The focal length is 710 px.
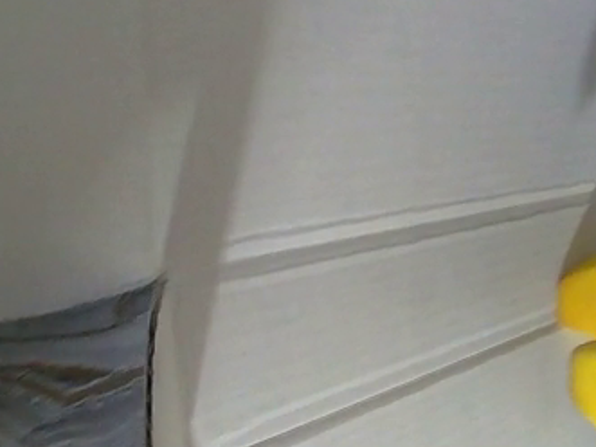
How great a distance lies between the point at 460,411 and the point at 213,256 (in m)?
0.093

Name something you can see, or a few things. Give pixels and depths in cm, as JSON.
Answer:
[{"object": "box", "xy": [415, 54], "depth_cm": 17.3}]

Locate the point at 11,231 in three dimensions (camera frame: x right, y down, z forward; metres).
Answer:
(-0.046, 0.001, 0.114)

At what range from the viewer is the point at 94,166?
0.122m

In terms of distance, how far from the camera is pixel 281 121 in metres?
0.148

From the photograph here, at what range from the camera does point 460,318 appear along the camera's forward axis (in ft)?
0.623

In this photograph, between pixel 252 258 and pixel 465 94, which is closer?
pixel 252 258

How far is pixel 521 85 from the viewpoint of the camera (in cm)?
20.2

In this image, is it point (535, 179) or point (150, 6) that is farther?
point (535, 179)

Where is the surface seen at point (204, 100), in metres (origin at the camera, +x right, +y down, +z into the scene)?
(-0.018, -0.023, 0.136)

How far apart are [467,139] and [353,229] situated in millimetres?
47

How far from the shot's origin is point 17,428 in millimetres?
115

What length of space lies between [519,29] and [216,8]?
0.332 feet

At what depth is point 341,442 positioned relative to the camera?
163 mm

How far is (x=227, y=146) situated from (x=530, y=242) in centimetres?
11.1

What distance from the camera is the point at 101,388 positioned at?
12.4 centimetres

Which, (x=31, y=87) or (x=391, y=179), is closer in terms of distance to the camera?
(x=31, y=87)

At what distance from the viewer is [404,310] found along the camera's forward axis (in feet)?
0.575
